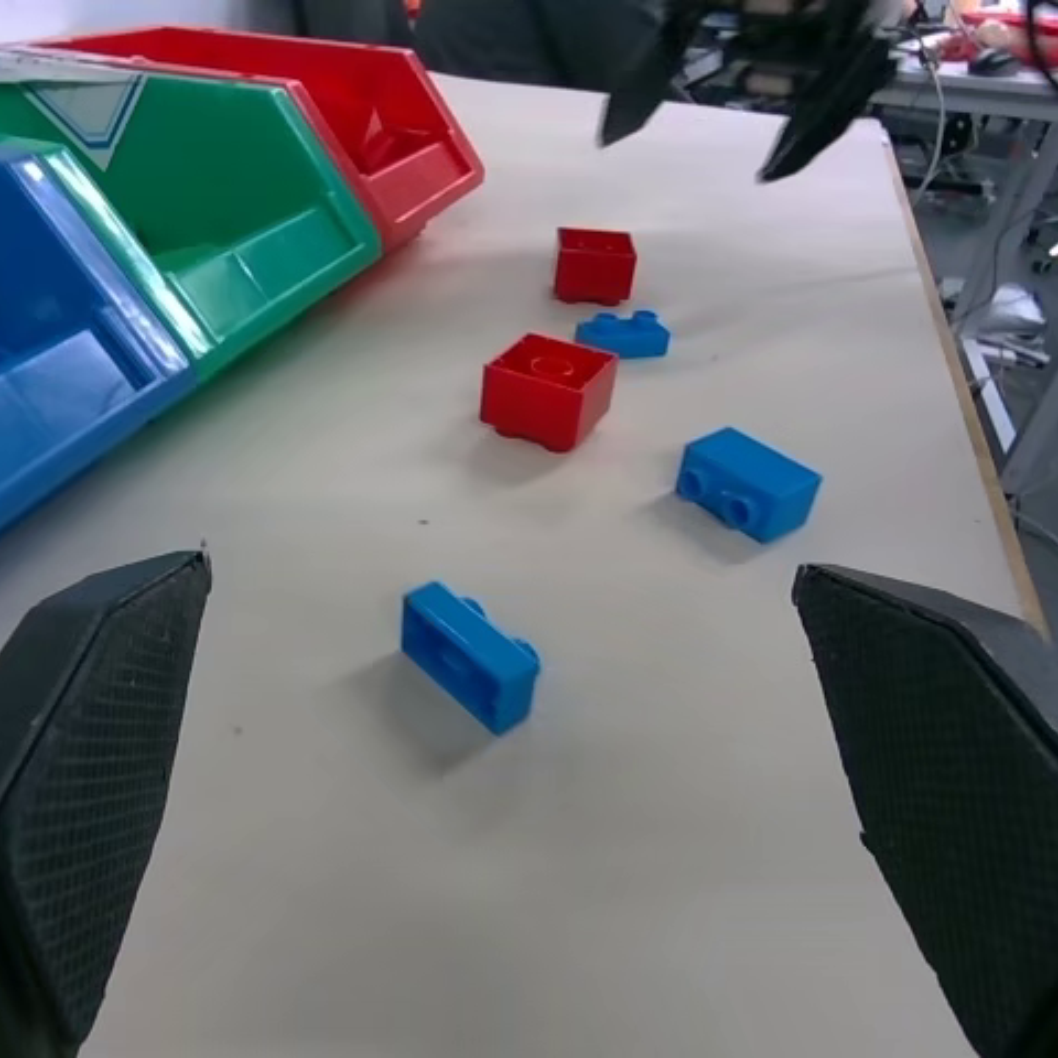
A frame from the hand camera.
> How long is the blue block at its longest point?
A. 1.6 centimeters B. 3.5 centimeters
B.
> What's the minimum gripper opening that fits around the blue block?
1.8 centimeters.
